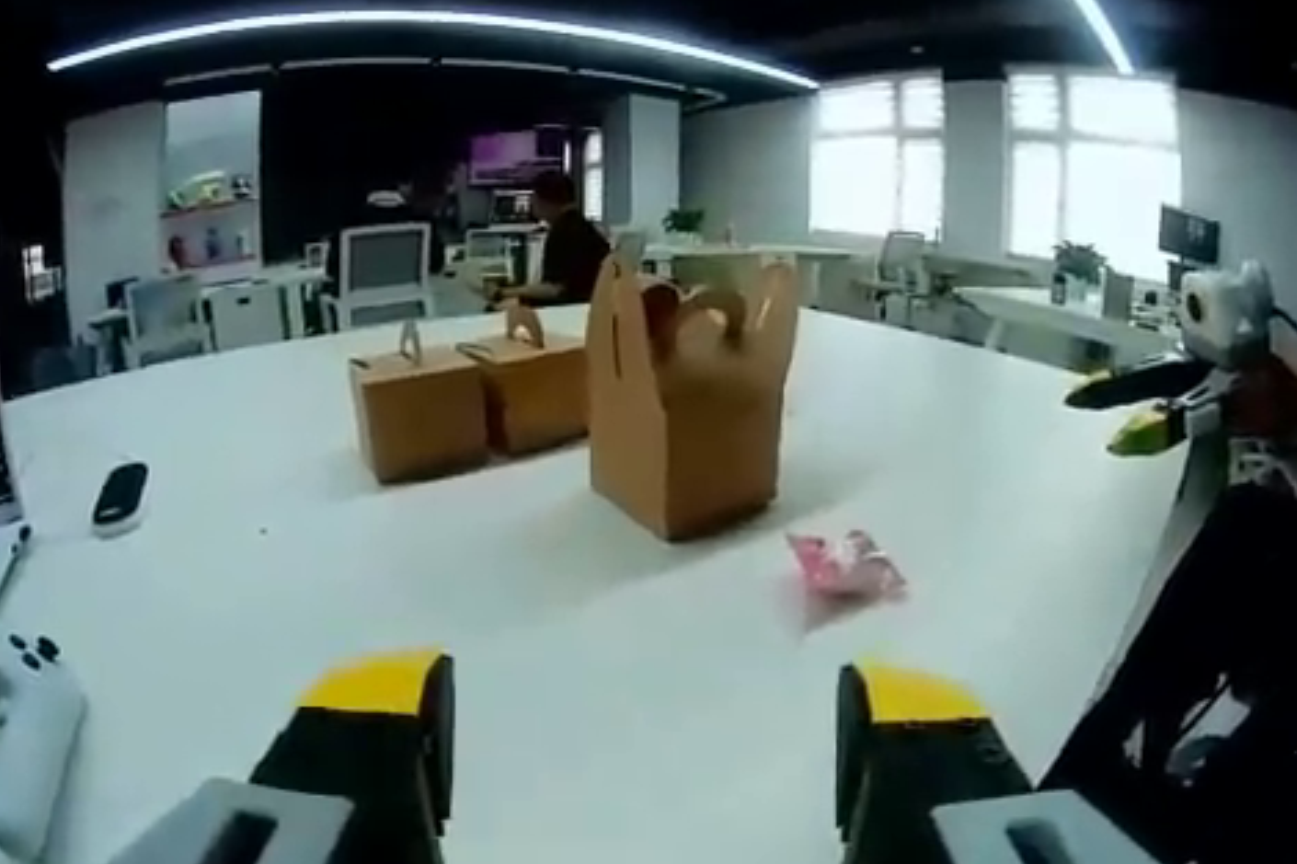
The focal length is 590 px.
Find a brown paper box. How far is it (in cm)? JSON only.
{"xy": [536, 374], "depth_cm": 47.4}
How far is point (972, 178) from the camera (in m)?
4.084
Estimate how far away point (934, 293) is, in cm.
446.1
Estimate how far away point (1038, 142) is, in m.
3.549
